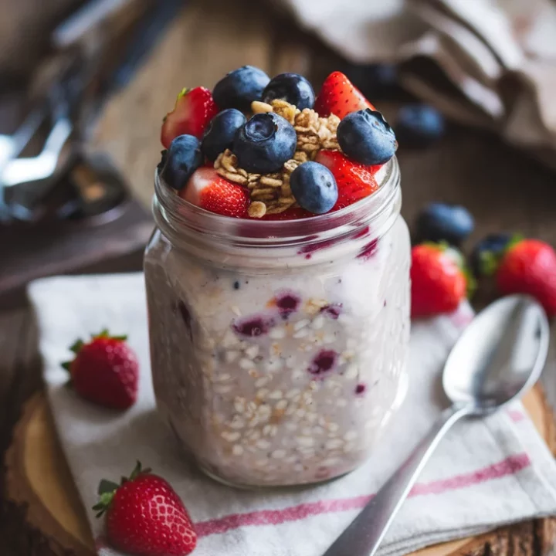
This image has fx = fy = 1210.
Give me the difference in range between the strawberry @ column 104, row 371 and the blueberry @ column 265, row 143, the first being farther.
Answer:
approximately 9.1 centimetres
In three-dimensional space, how far apart are the blueberry @ column 265, row 143 and the strawberry @ column 104, row 371?
Answer:
approximately 13.1 centimetres
Which sits in front relative to the camera, the spot at pixel column 11, row 372 or the sliced strawberry @ column 215, row 194?
Answer:
the sliced strawberry @ column 215, row 194
Estimate how far from the lens the spot at pixel column 363, row 323 is.
Answer:
approximately 37.5 centimetres
From this vantage point, how far off is the spot at pixel column 339, row 100?
Answer:
approximately 38.0 centimetres
